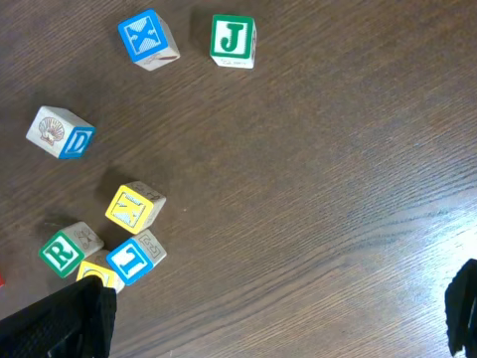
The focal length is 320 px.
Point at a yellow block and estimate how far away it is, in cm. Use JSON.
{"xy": [129, 210], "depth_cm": 25.5}
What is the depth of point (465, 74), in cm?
26.0
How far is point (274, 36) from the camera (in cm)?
26.5
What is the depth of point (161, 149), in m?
0.280
